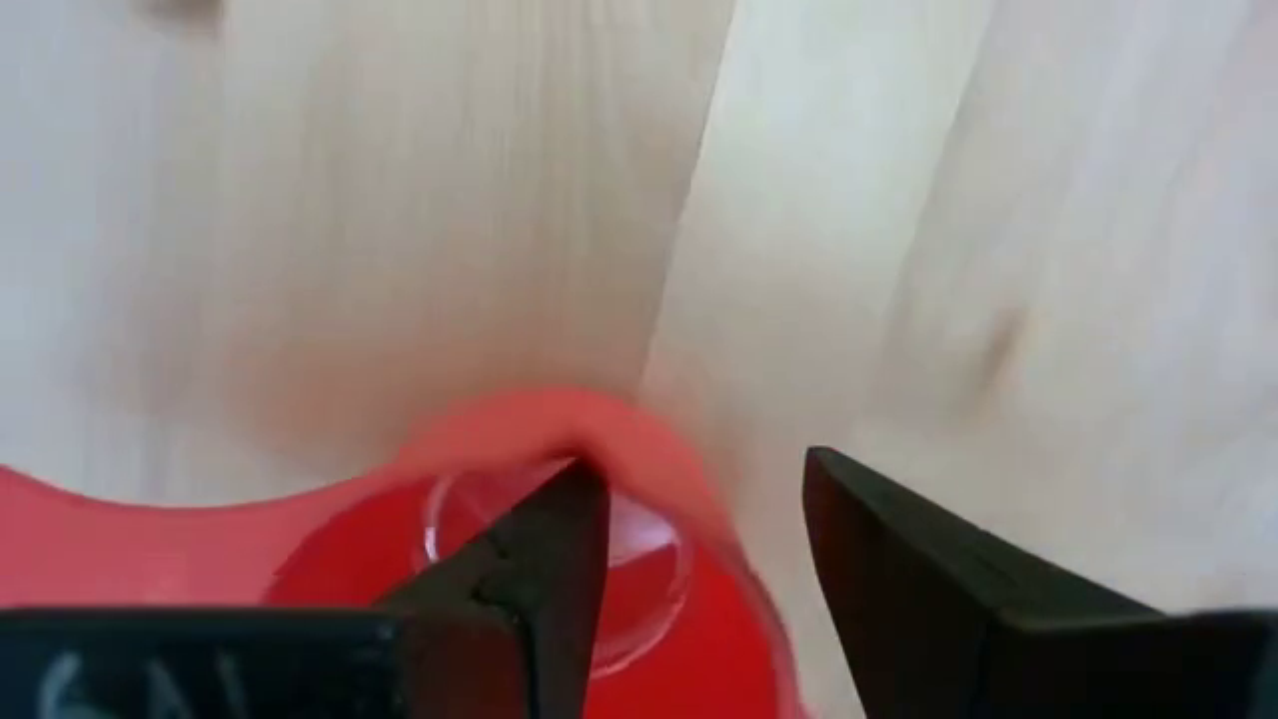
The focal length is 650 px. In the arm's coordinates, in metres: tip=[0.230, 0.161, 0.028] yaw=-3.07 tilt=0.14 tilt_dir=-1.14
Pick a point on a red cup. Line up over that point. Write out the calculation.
Red cup: pixel (200, 550)
Going straight down, the gripper lands at: (699, 410)
Error right in the image ≈ -0.117 m
Error up in the image ≈ -0.036 m
Image right, in the arm's axes = (cos(yaw), sin(yaw)) = (cos(-3.07), sin(-3.07)) = (-0.997, -0.072)
Image up, in the arm's axes = (-sin(yaw), cos(yaw)) = (0.072, -0.997)
Move = error right · image right + error up · image up = -0.117 · (-0.997, -0.072) + (-0.036) · (0.072, -0.997) = (0.114, 0.044) m
New position = tip + move = (0.230, 0.161) + (0.114, 0.044) = (0.344, 0.205) m
Length of the move = √(0.114² + 0.044²) = 0.122 m
Already lined up (within 0.02 m)? 0.122 ≥ 0.02, so no
